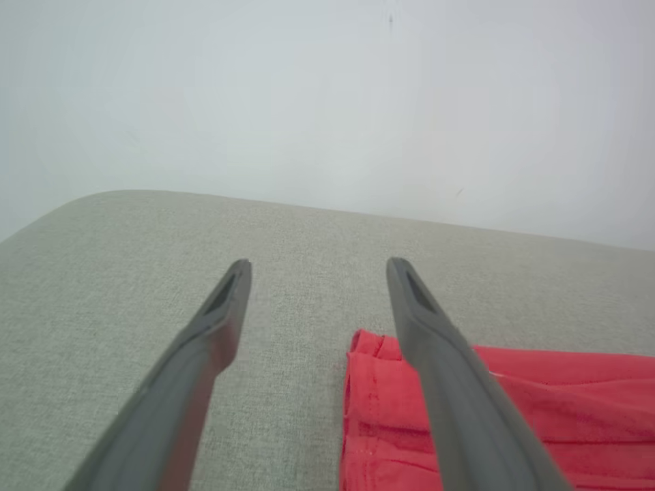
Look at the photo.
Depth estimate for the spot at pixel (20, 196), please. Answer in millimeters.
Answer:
604
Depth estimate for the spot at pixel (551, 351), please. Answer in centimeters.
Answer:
24.4
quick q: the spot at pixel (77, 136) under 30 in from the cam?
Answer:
yes
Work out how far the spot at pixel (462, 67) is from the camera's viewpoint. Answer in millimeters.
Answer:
525
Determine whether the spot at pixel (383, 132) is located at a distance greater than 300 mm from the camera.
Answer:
yes
